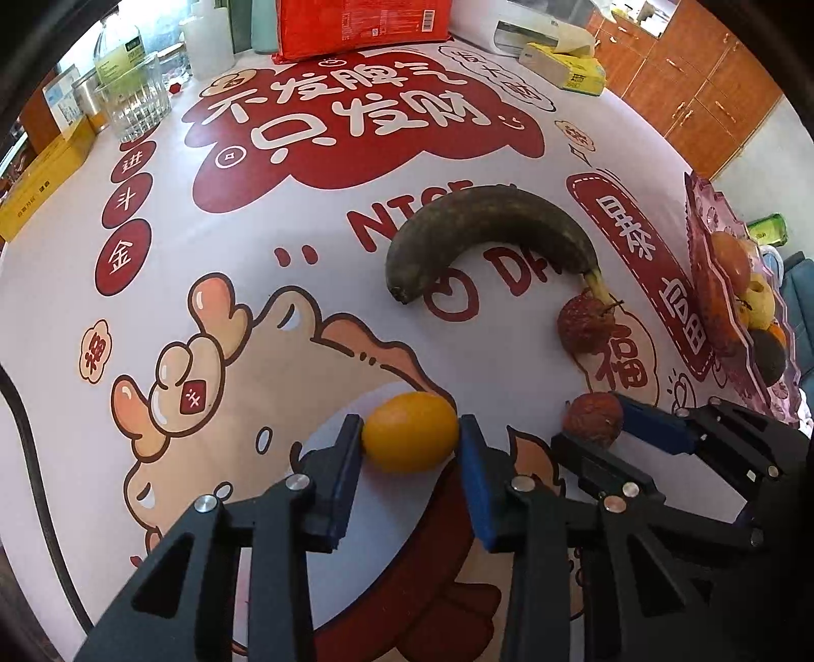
Q1. Do you know how wide the orange at pixel (x=411, y=433) is?
A: 2 centimetres
B: 3 centimetres
C: 7 centimetres
A1. B

